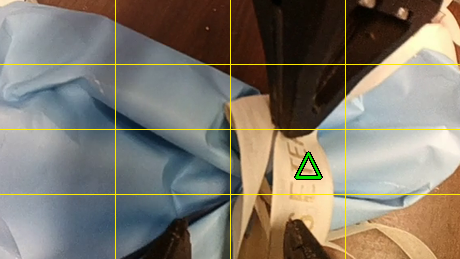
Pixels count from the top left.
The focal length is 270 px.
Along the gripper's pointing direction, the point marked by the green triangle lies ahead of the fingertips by 0.019 meters.
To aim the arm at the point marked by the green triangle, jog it 0.028 meters right and 0.018 meters up.
